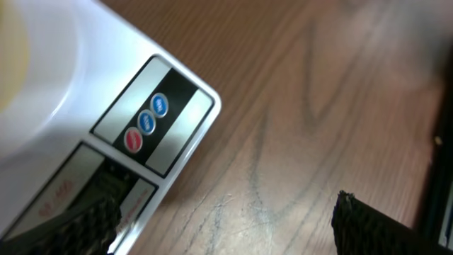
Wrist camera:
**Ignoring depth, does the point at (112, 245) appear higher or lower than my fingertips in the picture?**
Lower

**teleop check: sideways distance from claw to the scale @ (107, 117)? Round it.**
8 centimetres left

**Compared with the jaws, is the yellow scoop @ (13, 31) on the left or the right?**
Left

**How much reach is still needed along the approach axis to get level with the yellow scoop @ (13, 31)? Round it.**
6 centimetres

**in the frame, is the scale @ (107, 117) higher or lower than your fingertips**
Higher

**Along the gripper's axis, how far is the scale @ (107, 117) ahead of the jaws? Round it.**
6 centimetres

